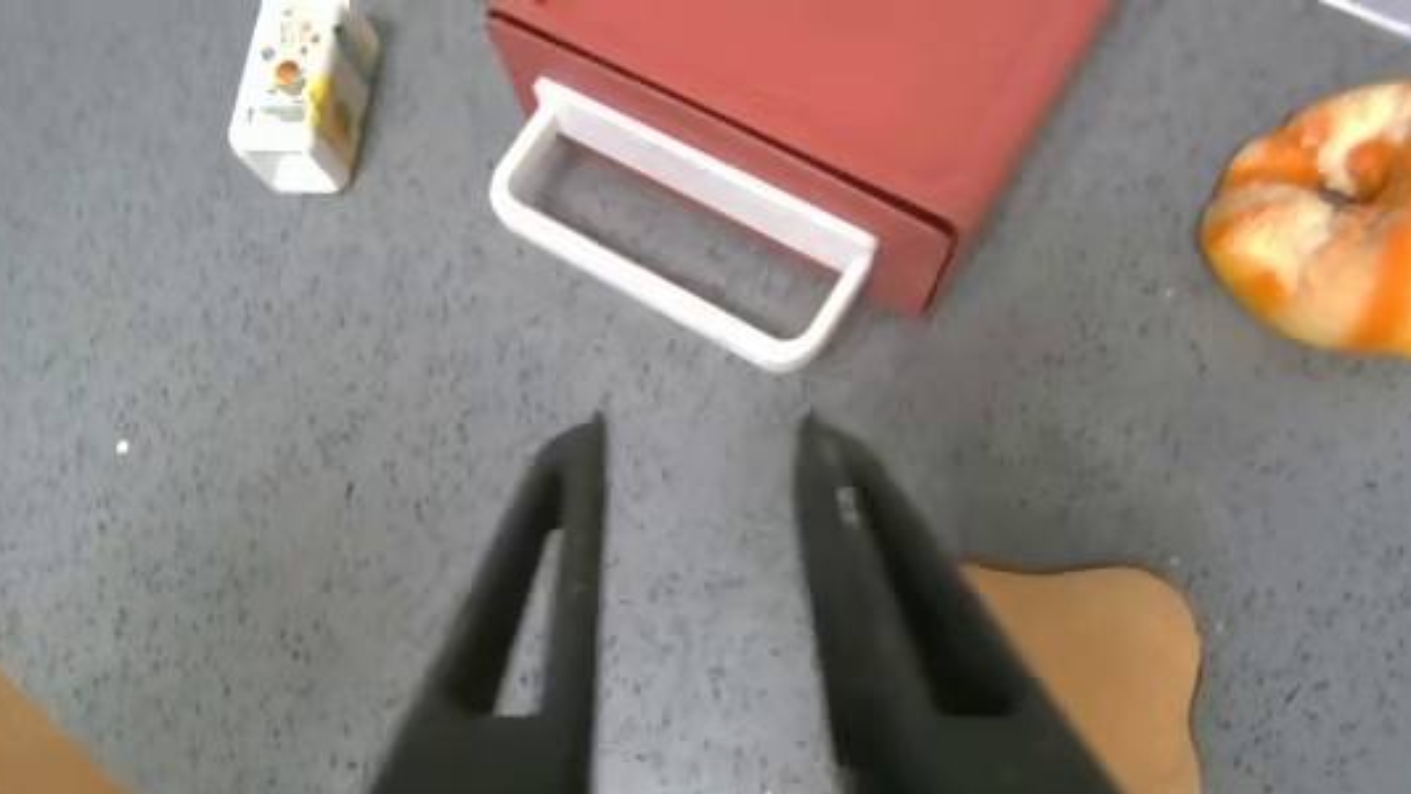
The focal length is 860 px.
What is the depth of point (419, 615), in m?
0.358
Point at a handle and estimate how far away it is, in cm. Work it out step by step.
Position in the image: (573, 117)
Opposite edges: (512, 148), (843, 314)
Size in the image = √((843 − 512)² + (314 − 148)²) = 370 px
True size ≈ 14.9 cm
Distance = focal length × true size ÷ size in the image = 860 × 14.9 ÷ 370 = 34.6 cm
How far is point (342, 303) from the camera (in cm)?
39.4
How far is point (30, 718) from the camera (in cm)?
41.7
